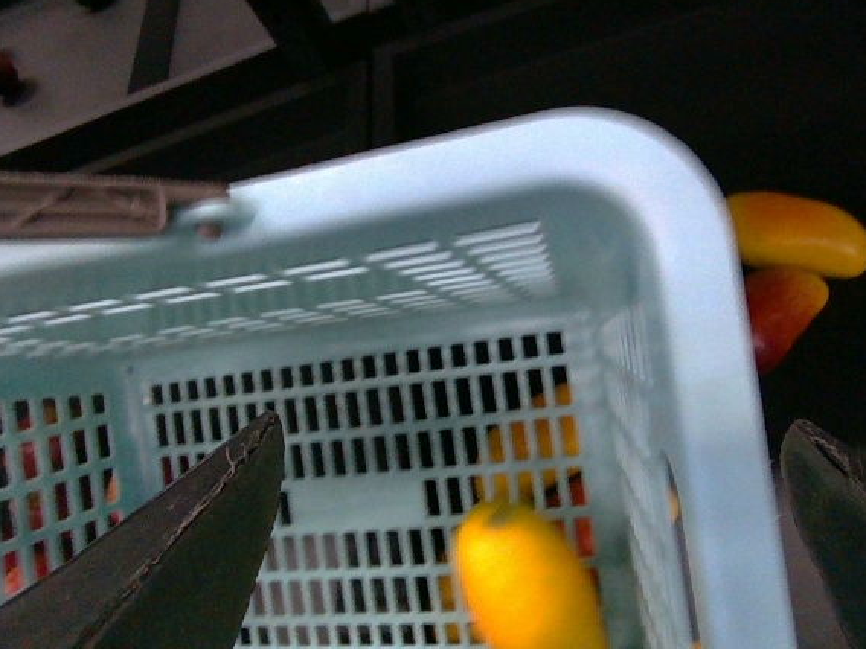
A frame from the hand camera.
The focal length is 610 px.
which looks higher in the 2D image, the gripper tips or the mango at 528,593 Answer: The gripper tips.
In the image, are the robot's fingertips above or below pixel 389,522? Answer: Above.
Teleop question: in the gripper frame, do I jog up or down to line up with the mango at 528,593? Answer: Down.
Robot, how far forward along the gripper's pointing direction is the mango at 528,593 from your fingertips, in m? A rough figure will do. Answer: 0.11m.
